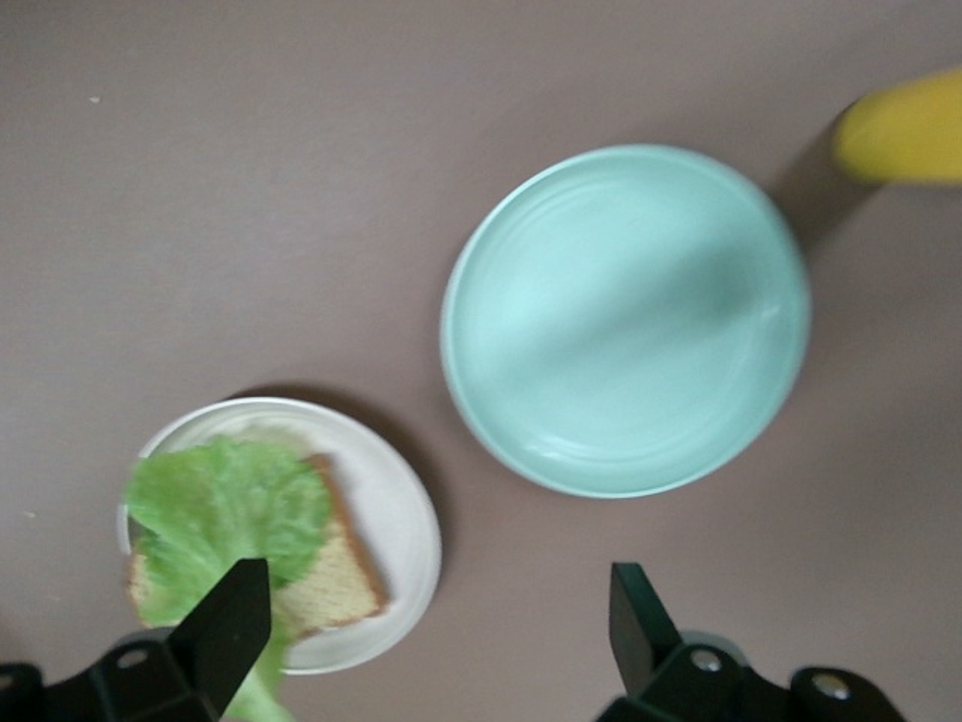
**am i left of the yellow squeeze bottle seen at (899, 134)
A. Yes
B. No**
A

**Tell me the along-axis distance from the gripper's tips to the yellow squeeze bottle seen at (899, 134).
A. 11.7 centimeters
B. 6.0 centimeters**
A

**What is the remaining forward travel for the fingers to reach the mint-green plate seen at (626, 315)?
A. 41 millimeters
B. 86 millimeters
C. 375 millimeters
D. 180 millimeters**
D

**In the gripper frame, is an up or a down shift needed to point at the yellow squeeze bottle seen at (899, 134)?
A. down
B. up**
B

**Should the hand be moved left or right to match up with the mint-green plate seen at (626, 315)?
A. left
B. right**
B

